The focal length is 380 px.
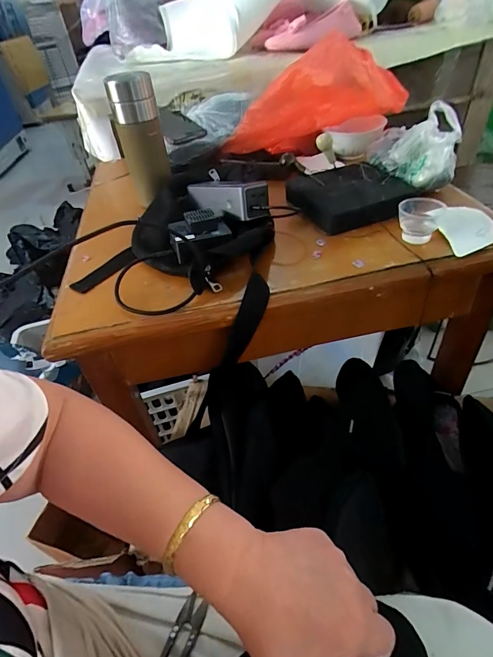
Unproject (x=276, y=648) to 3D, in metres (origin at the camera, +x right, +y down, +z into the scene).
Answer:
(0.018, 0.197, 0.235)

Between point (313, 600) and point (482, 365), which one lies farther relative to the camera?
point (482, 365)

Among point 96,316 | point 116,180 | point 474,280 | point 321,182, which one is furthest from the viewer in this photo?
point 116,180

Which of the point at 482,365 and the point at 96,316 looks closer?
the point at 96,316

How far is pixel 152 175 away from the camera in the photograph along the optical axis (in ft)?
2.364

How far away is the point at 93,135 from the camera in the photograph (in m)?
0.854

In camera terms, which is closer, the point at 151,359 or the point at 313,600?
the point at 313,600

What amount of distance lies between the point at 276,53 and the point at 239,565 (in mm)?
1028

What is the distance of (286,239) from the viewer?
0.547m

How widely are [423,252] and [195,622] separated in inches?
19.06

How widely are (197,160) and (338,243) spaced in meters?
0.385

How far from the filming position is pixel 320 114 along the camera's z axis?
27.31 inches

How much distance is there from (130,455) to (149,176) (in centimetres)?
58.4

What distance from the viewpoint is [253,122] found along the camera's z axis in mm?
729

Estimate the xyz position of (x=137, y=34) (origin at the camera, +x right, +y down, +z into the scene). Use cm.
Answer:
(-28.7, -77.2, 99.8)

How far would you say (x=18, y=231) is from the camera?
5.073 ft

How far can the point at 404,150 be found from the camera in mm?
565

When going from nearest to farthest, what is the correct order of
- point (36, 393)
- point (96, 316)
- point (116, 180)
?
point (36, 393) < point (96, 316) < point (116, 180)

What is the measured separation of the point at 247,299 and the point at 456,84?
98.7cm

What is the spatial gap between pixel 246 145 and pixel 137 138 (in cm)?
22.0

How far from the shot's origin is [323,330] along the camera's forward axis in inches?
20.50

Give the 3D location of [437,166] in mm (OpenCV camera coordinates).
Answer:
(284, -240, 564)

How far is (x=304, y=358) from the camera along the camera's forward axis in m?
1.022
